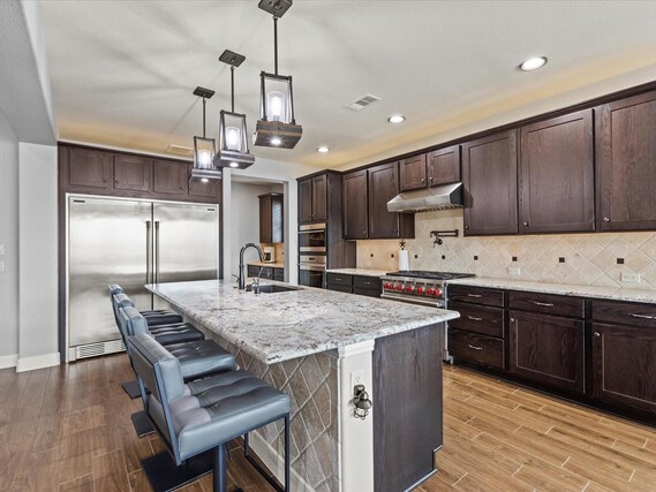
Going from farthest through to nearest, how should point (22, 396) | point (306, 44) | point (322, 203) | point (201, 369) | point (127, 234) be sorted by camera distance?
point (322, 203) → point (127, 234) → point (22, 396) → point (306, 44) → point (201, 369)

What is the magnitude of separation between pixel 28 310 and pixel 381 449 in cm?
409

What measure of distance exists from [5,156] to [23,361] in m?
2.18

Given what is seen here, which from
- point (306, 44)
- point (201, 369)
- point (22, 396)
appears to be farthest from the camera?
point (22, 396)

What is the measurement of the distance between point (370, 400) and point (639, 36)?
2992 mm

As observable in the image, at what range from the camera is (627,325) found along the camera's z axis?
2.41 m

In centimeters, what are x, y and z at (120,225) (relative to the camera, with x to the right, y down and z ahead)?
(-247, -25, 435)

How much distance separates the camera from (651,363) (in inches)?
91.0

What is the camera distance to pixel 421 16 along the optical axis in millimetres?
2200

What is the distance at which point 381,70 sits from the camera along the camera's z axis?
9.48 feet

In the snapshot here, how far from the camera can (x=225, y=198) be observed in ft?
16.8

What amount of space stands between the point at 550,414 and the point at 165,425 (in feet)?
8.58

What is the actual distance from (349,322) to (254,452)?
1.15 meters

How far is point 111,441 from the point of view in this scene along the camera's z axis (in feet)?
7.76

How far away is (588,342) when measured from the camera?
2612 millimetres

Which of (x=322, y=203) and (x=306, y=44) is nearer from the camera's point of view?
(x=306, y=44)

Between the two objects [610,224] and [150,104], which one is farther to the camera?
[150,104]

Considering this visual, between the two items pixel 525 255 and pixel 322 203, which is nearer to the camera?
pixel 525 255

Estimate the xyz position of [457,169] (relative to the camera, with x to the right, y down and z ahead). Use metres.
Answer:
(1.44, -0.84, 3.91)

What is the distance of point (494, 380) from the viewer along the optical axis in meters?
3.23

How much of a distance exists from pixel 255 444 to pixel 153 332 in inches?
43.3

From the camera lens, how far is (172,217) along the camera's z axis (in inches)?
184

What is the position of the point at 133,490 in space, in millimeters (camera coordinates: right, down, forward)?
(-1004, 1264, 1886)
